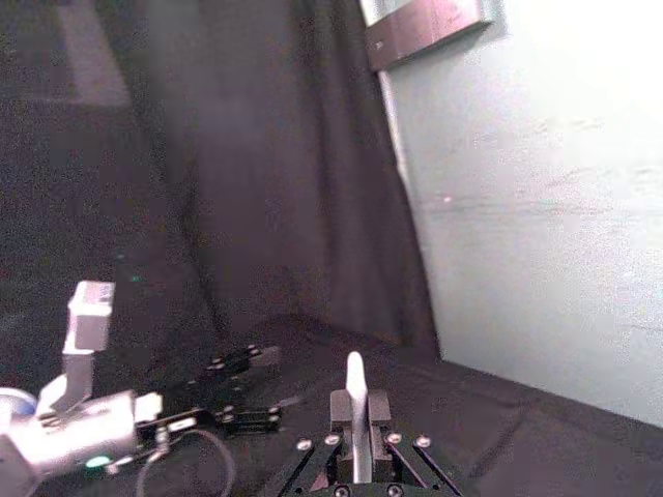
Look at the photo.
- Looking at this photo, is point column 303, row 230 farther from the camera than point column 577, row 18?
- Yes.
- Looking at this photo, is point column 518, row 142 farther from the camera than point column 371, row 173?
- No.
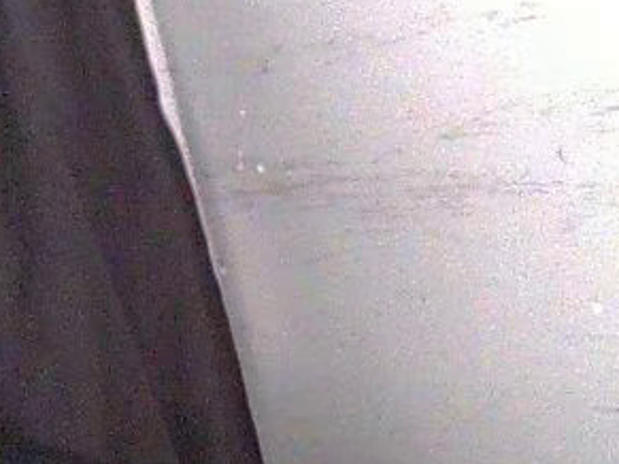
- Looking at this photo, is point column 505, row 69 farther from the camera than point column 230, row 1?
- No.
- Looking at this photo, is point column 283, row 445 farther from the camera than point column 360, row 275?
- Yes.
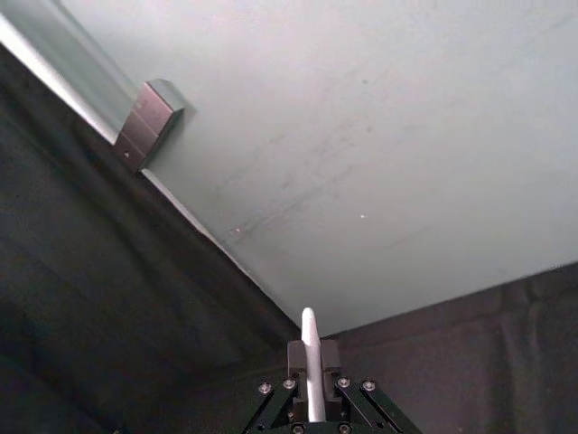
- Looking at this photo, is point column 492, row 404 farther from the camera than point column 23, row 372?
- No.
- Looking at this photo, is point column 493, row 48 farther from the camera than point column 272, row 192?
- No.
